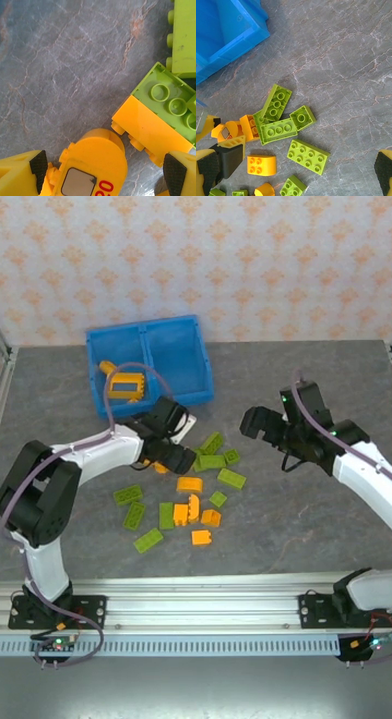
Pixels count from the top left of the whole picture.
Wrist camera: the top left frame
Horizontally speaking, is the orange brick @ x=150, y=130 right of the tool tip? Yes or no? Yes.
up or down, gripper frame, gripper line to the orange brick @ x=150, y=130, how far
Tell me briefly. A correction of 0.012 m up.
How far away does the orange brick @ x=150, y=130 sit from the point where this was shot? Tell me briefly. Somewhere near 0.097 m.
